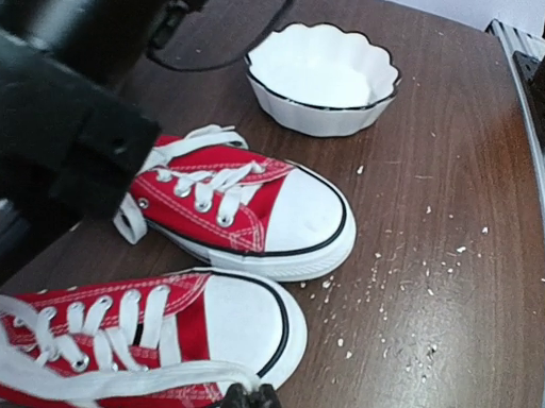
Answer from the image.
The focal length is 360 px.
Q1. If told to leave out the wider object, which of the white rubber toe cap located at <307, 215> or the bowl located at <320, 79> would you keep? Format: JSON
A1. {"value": "the white rubber toe cap"}

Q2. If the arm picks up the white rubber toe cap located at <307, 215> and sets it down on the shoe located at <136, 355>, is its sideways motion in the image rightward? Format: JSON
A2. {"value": "no"}

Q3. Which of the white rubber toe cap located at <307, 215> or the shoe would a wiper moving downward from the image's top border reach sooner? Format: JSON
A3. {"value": "the white rubber toe cap"}

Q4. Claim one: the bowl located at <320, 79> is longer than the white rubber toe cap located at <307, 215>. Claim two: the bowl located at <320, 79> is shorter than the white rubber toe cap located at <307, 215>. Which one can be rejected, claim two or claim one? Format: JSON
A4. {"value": "claim two"}

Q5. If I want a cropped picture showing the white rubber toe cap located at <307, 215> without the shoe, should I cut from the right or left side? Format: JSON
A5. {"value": "left"}

